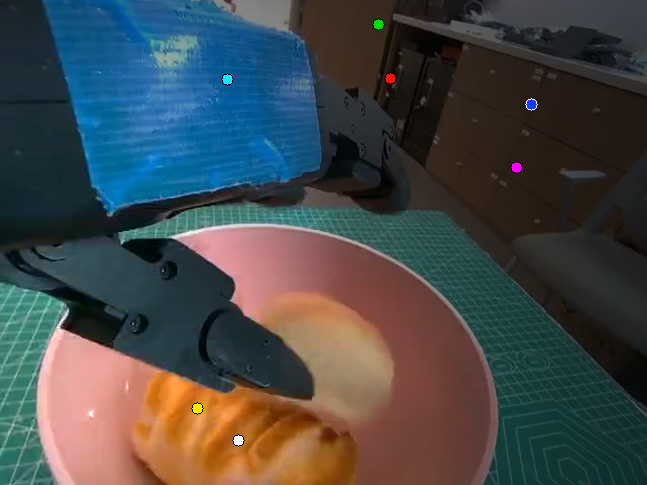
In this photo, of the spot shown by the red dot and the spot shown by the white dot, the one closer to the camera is the spot shown by the white dot.
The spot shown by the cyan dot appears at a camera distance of seven centimetres.
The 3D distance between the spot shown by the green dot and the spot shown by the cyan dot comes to three hundred forty centimetres.
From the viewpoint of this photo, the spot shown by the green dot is three hundred two centimetres away.
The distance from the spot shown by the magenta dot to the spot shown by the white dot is two hundred five centimetres.
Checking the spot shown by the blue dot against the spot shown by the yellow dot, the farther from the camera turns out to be the spot shown by the blue dot.
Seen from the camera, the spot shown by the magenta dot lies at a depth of one hundred ninety-two centimetres.
